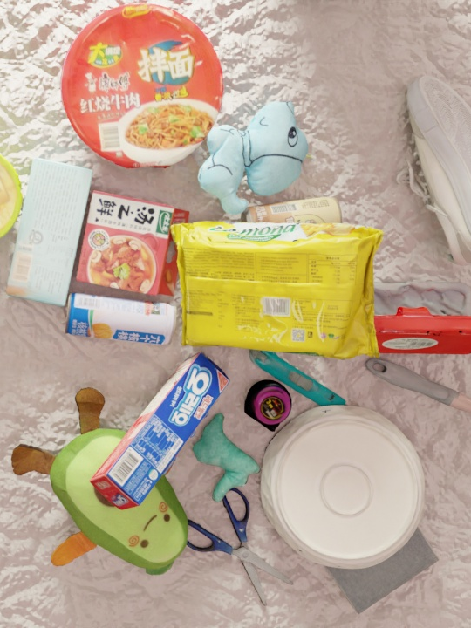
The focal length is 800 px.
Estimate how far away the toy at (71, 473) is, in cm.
99.1
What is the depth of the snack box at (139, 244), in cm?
99.3
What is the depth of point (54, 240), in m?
0.959
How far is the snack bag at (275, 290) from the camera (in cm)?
93.8
